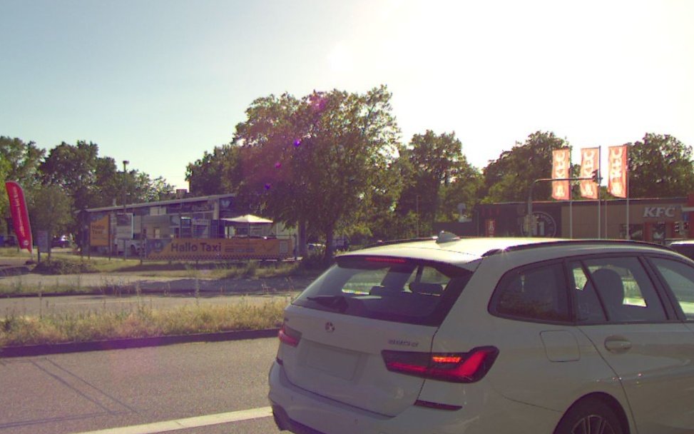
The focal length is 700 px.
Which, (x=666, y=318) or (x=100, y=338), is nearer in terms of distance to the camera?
(x=666, y=318)

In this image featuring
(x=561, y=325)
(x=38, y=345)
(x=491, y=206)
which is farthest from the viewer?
(x=491, y=206)

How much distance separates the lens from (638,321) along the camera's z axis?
433 centimetres

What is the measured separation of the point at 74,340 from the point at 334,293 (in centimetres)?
539

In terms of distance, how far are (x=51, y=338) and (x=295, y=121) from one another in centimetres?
2472

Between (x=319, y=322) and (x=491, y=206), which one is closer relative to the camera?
(x=319, y=322)

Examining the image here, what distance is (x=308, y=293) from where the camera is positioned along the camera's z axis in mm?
4096

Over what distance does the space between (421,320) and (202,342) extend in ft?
19.6

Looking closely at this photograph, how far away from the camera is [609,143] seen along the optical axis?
2388 inches

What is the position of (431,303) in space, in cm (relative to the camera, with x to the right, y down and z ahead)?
(41, 41, 363)

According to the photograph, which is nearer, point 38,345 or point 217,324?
point 38,345

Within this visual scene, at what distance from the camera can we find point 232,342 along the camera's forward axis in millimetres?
8897

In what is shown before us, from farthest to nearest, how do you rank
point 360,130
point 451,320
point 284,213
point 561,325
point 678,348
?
point 360,130, point 284,213, point 678,348, point 561,325, point 451,320

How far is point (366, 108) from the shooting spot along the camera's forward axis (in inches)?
1388

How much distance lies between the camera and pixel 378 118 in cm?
3452

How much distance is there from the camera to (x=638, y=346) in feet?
13.8

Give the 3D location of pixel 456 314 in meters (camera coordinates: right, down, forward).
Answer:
(0.52, 0.46, 3.57)

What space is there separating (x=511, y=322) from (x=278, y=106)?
101 feet

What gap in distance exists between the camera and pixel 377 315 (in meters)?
3.64

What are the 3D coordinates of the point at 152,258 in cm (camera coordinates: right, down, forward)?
(-925, 187, 3246)

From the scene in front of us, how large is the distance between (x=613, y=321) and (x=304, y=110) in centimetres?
3017

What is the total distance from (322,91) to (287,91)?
2352 millimetres

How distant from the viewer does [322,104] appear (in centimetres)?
3255
